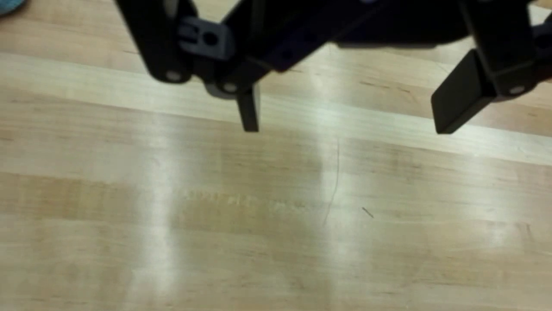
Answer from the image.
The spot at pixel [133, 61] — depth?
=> 0.210 metres
